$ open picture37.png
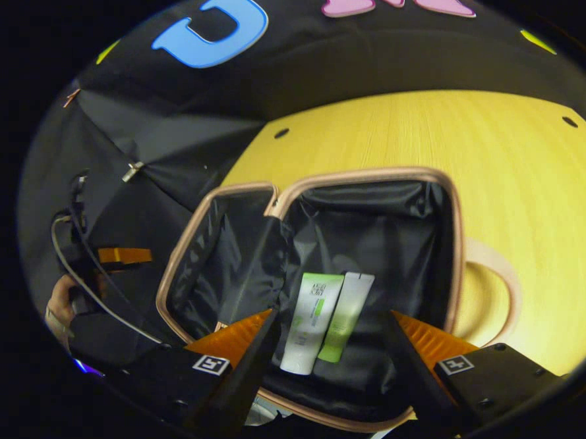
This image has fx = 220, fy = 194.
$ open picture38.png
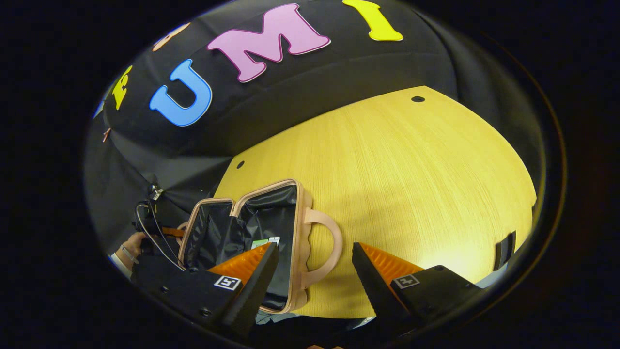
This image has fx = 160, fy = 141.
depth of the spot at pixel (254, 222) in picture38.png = 0.391 m
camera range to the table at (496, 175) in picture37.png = 0.195 m
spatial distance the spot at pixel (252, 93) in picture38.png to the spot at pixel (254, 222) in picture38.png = 0.500 m
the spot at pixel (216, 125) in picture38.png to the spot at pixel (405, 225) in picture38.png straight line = 0.751 m
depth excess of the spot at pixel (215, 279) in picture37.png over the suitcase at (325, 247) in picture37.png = 0.043 m
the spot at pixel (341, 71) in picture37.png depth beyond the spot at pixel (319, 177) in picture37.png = 0.110 m
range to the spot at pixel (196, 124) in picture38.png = 0.497 m
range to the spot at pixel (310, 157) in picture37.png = 0.467 m
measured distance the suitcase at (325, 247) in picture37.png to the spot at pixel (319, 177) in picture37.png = 0.110 m
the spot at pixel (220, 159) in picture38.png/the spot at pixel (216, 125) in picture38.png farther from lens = the spot at pixel (220, 159) in picture38.png
